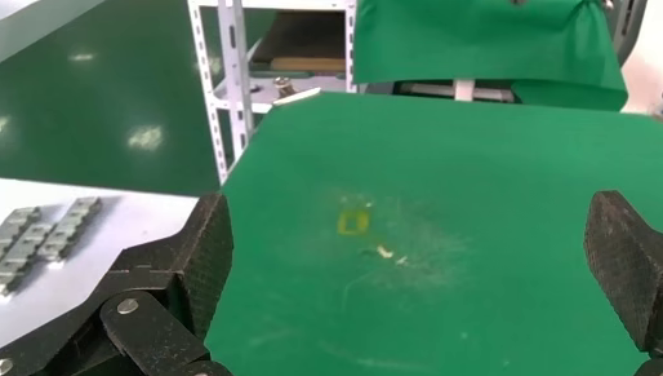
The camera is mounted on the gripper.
less depth (the spot at pixel x=186, y=278 vs the spot at pixel x=408, y=203) - the spot at pixel x=186, y=278
the spot at pixel x=610, y=327 distance to camera - 19 inches
depth difference (the spot at pixel x=58, y=138 farther than the spot at pixel x=504, y=162) - 58 inches
the spot at pixel x=624, y=217 range from camera - 5 inches
camera-to-spot at pixel x=254, y=149 distance - 27 inches
